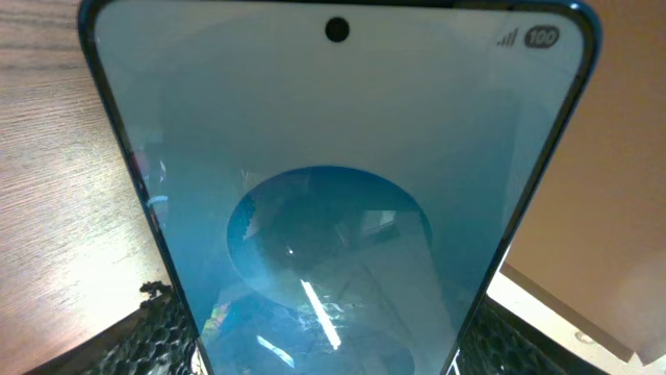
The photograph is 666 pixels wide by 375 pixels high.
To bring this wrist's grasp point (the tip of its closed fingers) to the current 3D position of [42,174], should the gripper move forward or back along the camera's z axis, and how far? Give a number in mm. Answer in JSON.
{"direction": "forward", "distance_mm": 102}

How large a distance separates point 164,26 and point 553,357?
0.299 ft

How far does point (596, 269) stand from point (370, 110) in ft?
3.065

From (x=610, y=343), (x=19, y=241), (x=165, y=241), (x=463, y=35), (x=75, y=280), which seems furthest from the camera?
(x=610, y=343)

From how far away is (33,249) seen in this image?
0.724 ft

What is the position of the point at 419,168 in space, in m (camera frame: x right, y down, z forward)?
(0.017, -0.004, 0.067)

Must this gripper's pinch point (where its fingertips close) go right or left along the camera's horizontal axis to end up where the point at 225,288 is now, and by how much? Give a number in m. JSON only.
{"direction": "left", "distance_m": 0.026}

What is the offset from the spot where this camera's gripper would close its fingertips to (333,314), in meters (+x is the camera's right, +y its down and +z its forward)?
(0.001, -0.001, -0.006)

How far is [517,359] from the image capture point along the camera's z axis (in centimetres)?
7.4

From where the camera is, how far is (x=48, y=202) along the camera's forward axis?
210 mm

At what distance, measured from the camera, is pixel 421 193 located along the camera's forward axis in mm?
71

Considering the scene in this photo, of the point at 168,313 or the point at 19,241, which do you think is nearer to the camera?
the point at 168,313

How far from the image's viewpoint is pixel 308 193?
7.1 centimetres

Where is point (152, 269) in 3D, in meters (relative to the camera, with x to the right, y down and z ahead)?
(-0.188, 0.084, 0.347)

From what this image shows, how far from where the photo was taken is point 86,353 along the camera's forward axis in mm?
61

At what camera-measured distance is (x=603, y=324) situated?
30.99 inches

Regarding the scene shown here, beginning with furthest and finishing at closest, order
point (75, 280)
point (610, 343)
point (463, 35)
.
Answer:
point (610, 343) > point (75, 280) > point (463, 35)

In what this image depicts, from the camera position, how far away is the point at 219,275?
8.3 centimetres

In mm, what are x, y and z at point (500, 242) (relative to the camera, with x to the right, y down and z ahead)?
(37, 12, 76)

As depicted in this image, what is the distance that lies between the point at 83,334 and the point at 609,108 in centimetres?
89.8

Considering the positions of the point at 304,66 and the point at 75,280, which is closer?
the point at 304,66

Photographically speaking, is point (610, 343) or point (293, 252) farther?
point (610, 343)

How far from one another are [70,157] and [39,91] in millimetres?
47

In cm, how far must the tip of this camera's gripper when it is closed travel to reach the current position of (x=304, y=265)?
2.1

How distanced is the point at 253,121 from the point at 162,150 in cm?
1.9

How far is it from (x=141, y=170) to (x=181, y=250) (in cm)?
2.1

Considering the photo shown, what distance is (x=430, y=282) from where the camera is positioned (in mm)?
82
